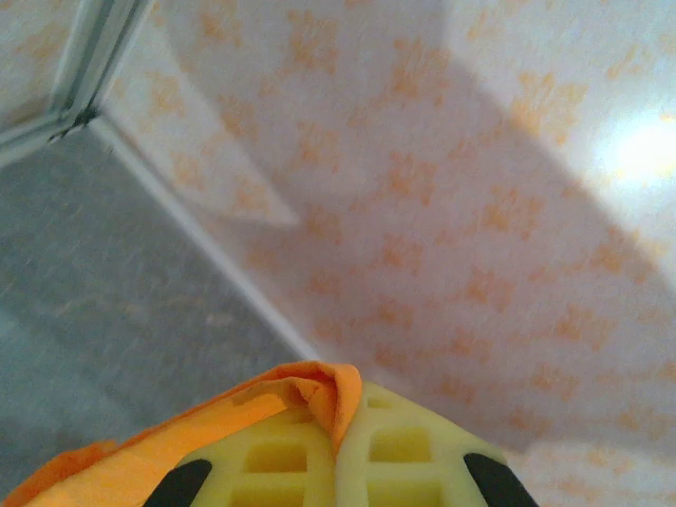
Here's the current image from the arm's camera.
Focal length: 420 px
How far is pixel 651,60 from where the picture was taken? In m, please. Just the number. 0.256
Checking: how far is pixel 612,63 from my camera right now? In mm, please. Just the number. 265
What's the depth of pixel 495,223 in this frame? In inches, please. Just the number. 14.7
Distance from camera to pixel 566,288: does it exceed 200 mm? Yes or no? yes
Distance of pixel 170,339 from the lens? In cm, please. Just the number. 47.9
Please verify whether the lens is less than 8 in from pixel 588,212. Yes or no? no
